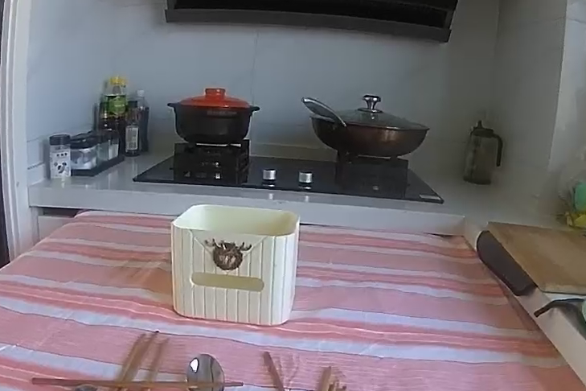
Let's figure out how wide the red-lidded pot near <213, 117> is. (Unit: meters) Number only.
Answer: 0.20
